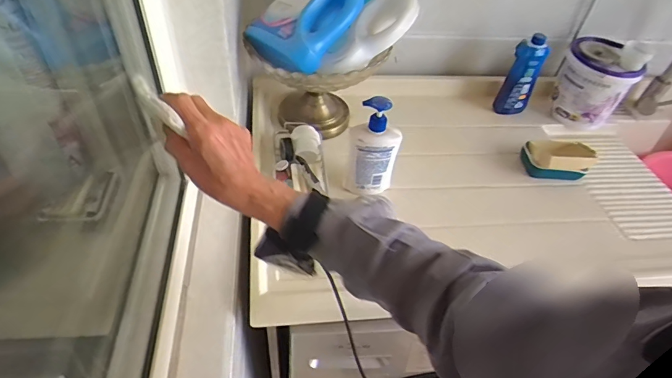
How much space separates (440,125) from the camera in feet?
3.36

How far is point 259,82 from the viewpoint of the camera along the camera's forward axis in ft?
3.24

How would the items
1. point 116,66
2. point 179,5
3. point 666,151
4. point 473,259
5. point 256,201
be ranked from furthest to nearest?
point 666,151 > point 179,5 > point 116,66 > point 256,201 > point 473,259

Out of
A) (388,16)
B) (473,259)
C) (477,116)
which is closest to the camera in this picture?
(473,259)

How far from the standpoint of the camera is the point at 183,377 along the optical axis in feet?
1.92

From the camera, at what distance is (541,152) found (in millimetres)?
893

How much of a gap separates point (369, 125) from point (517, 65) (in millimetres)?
465

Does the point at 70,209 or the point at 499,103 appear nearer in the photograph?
the point at 70,209

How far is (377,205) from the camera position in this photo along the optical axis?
488mm

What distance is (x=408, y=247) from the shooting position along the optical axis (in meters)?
0.44

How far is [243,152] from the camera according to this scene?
18.48 inches

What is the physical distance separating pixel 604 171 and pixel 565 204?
12.0 cm

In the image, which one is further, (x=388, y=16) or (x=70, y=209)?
(x=388, y=16)

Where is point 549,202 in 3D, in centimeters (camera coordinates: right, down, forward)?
(42.9, 2.7, 86.5)

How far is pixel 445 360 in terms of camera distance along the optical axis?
0.39m

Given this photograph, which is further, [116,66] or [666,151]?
[666,151]

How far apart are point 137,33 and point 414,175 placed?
0.57 metres

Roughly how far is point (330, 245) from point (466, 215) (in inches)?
18.00

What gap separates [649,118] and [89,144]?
4.299 feet

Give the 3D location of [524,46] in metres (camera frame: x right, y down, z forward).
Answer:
(0.414, -0.314, 0.947)

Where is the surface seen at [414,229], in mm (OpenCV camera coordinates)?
(85, 44, 470)

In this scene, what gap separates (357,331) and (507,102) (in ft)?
2.22

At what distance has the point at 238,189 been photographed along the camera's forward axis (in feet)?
1.49
